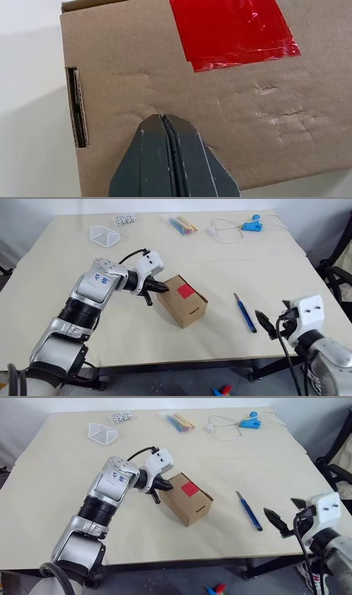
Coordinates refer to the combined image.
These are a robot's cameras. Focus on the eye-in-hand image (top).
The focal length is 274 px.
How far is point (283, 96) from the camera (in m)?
0.10
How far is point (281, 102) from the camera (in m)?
0.10
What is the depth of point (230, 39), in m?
0.11
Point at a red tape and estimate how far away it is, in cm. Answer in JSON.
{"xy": [230, 20], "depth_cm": 11.4}
